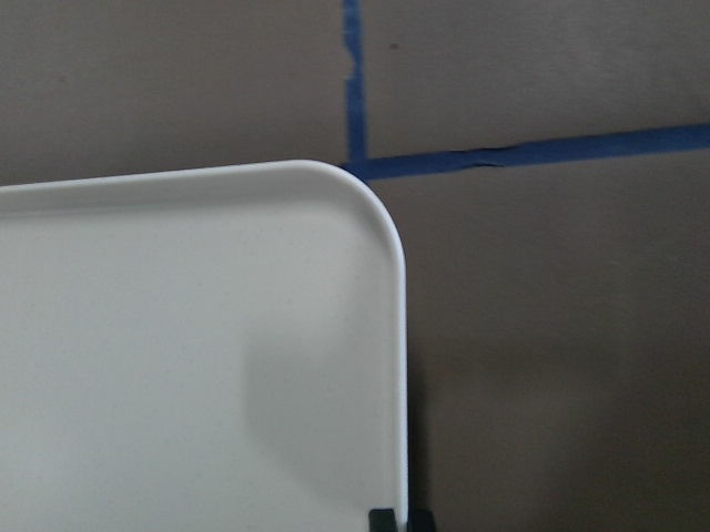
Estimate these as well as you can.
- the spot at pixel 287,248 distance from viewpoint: 18.9 cm
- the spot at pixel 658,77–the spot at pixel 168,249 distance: 20.9 cm
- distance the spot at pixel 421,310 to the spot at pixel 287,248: 7.9 cm
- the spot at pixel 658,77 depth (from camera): 20.8 cm
